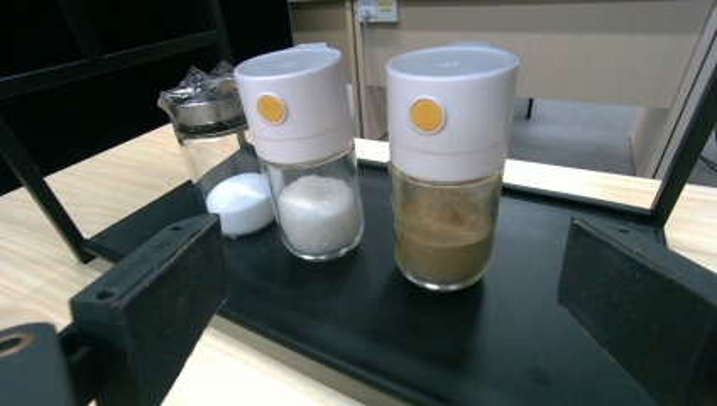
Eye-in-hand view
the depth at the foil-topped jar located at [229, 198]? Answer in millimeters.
265 mm
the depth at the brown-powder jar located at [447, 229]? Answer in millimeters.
189 mm
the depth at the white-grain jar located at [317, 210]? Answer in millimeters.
224 mm
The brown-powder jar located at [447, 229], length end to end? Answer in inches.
5.3 in
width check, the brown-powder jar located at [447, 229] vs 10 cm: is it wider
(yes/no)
no
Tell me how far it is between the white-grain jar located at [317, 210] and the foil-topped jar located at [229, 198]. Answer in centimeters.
8.0 cm
